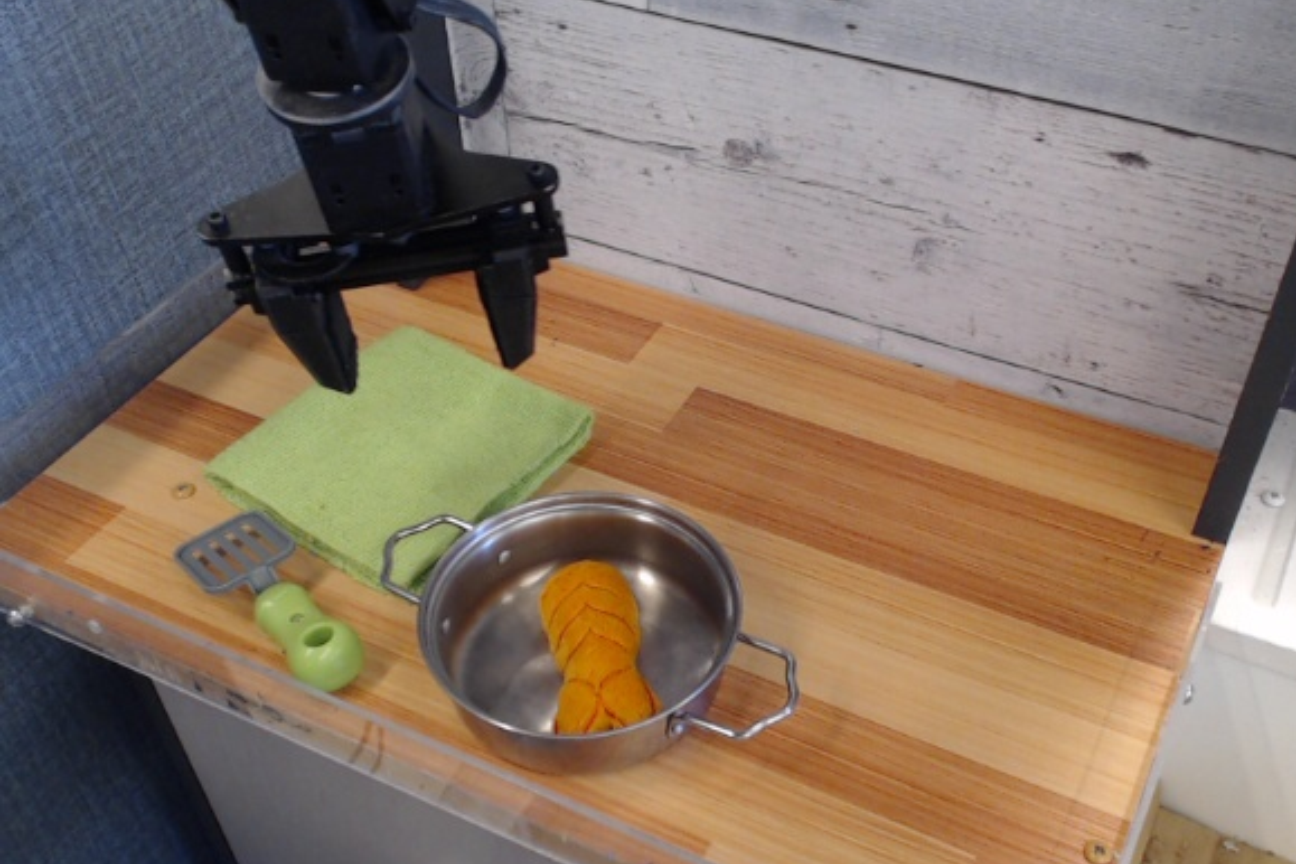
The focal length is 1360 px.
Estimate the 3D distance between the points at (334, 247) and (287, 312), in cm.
2.4
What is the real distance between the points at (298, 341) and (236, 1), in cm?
10.3
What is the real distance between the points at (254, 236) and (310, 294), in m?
0.022
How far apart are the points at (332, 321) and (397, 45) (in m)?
0.097
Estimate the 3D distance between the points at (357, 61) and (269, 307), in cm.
8.9
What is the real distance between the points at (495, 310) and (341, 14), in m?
0.106
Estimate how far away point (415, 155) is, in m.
0.376
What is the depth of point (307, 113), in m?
0.342
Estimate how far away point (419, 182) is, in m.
0.376
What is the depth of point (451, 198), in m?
0.388
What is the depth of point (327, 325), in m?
0.414
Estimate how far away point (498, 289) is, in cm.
40.6
